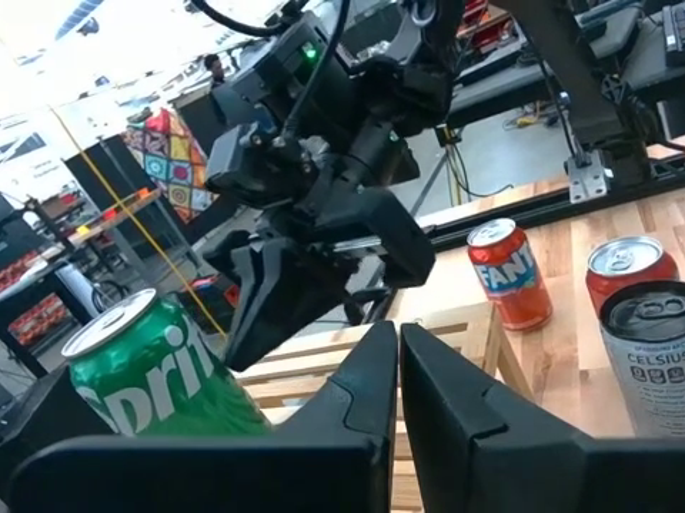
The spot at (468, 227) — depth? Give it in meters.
Somewhere near 0.813 meters.
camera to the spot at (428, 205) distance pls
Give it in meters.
Its depth is about 3.438 meters.
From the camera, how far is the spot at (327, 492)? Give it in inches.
The depth is 1.4 inches.
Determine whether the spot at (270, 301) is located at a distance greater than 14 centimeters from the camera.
Yes
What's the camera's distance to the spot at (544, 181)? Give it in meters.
Roughly 0.819 meters from the viewpoint.
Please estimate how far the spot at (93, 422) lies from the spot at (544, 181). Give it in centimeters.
Around 238.5 centimeters, point to point.
